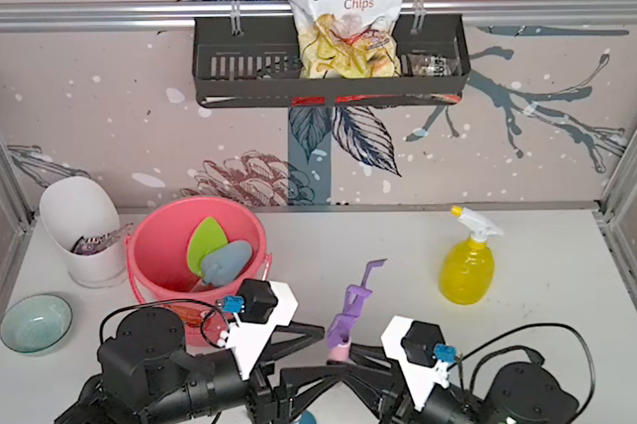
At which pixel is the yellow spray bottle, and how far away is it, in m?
(469, 265), 1.021 m
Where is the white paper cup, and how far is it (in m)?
(80, 215), 1.050 m
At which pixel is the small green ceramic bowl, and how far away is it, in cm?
(28, 322), 102.9 cm
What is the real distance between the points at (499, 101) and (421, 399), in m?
0.736
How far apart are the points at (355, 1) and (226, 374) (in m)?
0.559
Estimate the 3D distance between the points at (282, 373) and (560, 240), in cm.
84.7
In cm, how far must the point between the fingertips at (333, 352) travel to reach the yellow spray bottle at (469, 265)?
46.8
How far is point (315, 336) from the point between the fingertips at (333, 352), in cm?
2.9
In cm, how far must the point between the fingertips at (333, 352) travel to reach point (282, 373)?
8.5
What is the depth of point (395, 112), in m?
1.145
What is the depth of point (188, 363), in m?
0.535
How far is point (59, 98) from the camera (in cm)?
109.5
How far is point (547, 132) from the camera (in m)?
1.189
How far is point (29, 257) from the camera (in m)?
1.198
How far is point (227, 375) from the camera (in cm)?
57.8
